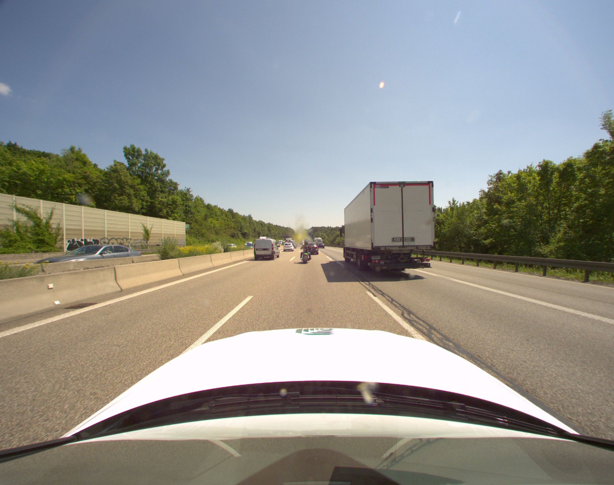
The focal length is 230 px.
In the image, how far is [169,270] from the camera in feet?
33.2

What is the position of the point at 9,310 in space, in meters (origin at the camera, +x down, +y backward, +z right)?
(1.40, -4.71, -6.18)

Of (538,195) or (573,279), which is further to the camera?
(538,195)

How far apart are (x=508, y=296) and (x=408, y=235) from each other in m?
3.63

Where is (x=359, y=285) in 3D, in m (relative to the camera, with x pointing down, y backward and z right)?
(1.51, -7.84, 1.64)

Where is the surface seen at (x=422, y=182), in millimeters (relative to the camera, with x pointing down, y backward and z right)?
(-2266, -8936, 4321)

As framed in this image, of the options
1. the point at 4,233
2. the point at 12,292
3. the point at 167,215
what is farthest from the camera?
the point at 167,215

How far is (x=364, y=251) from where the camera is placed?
11.3 m

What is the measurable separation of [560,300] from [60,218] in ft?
122

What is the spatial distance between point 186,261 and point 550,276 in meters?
16.4

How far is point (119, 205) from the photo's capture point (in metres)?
34.4

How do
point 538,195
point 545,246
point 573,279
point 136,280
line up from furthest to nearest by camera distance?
point 538,195 > point 545,246 > point 573,279 > point 136,280

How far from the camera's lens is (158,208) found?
146ft

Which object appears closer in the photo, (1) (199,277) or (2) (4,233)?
(1) (199,277)

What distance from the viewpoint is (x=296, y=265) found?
15.4 meters

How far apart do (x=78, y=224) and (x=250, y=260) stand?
21.8 meters

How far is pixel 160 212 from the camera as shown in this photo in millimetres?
45022

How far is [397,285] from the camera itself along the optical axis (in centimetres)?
783

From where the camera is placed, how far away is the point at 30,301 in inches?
200

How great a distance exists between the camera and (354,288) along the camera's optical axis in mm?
7438

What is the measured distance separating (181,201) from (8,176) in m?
30.0

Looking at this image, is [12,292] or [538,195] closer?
[12,292]

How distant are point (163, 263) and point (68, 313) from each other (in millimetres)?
4720
